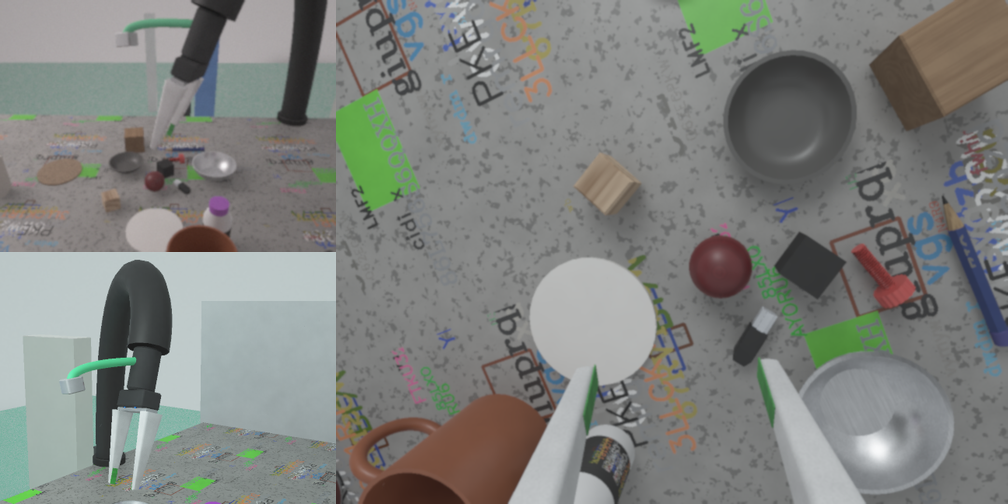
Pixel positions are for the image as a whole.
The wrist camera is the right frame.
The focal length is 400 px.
(1) Which is the more distant of the bolt at [888, 285] and the spot at pixel [341, 189]?
Solution: The spot at pixel [341, 189]
(2) Can you tell how far the ball at [721, 267] is from the camera? (in cm)
Solution: 25.1 centimetres
(3) depth from camera for the block at [809, 265]
(in cm)
Solution: 25.5 centimetres
